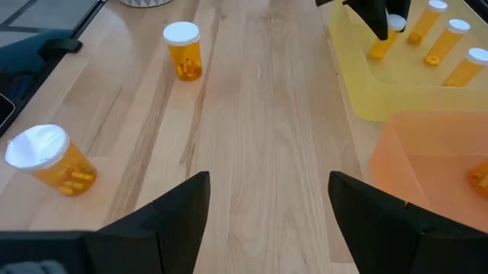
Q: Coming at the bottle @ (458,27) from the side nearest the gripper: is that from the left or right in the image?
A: left
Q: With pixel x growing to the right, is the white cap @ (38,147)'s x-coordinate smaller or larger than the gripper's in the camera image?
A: smaller
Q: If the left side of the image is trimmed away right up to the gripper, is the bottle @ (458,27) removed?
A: no
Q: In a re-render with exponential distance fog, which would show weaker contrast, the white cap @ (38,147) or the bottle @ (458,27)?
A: the bottle
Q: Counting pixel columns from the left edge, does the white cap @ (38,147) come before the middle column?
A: yes
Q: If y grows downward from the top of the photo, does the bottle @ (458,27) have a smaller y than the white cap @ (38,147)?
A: yes
